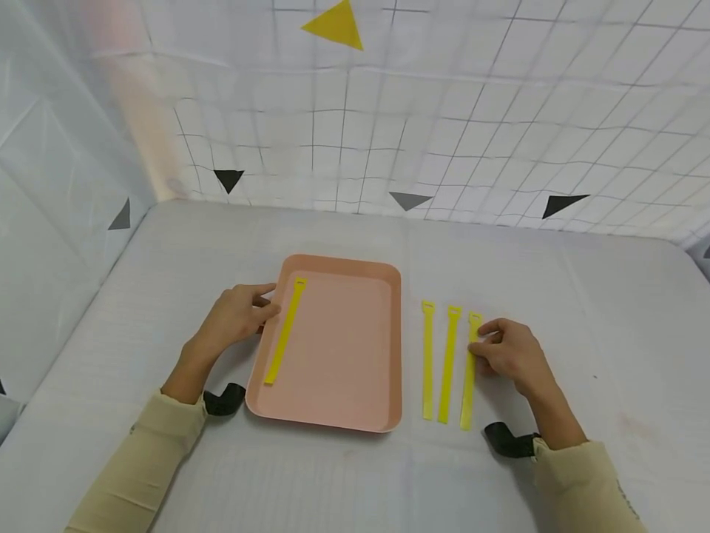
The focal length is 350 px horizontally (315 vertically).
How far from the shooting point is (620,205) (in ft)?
2.145

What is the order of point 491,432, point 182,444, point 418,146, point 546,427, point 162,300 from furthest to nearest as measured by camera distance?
point 418,146
point 162,300
point 491,432
point 546,427
point 182,444

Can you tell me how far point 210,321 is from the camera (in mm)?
398

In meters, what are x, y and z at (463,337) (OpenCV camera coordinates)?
(0.157, 0.115, 0.531)

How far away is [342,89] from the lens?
46.8 centimetres

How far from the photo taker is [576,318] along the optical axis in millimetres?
578

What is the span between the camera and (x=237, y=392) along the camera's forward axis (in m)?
0.414

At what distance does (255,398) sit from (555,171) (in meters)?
0.590

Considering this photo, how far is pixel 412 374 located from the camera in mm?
493

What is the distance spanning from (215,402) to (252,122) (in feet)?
1.366

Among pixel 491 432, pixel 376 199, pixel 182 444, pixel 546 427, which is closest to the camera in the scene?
pixel 182 444

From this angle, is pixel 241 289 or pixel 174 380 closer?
pixel 174 380

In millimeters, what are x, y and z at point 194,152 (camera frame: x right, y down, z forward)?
(-270, -212, 567)

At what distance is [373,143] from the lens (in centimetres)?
54.2

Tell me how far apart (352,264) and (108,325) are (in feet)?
1.218

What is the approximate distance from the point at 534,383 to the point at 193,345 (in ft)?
1.237

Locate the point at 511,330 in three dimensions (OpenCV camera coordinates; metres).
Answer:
(0.200, 0.091, 0.474)

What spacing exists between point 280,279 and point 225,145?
24.9 cm

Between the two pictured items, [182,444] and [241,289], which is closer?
[182,444]

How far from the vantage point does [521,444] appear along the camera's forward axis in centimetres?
40.4

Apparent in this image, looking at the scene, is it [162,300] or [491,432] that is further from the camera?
[162,300]

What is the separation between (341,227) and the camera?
668 millimetres

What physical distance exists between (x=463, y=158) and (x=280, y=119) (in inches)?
11.29
